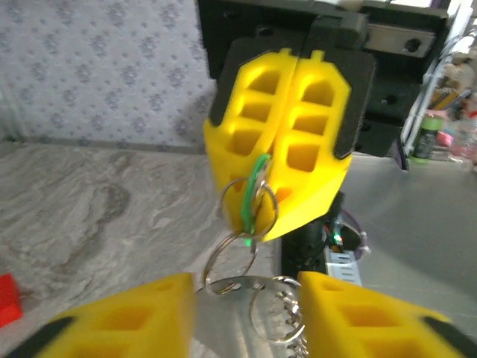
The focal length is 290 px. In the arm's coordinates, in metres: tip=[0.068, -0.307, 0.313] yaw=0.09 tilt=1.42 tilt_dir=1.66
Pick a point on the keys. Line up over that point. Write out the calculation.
Keys: pixel (253, 186)
Spot straight below the gripper: below the image
Offset right in the image ~ 0.001 m
Offset up in the image ~ 0.014 m
Image right, in the arm's axes = (cos(yaw), sin(yaw)) = (cos(0.09), sin(0.09)) = (0.996, 0.090)
Image up, in the arm's axes = (-sin(yaw), cos(yaw)) = (-0.090, 0.996)
Move = offset right * image right + offset up * image up = 0.001 * (0.996, 0.090) + 0.014 * (-0.090, 0.996) = (0.000, 0.014) m
New position = tip + move = (0.068, -0.307) + (0.000, 0.014) = (0.068, -0.293) m
Length of the move = sqrt(0.000**2 + 0.014**2) = 0.014 m
Lined up already (within 0.02 m)? 0.014 < 0.02, so yes
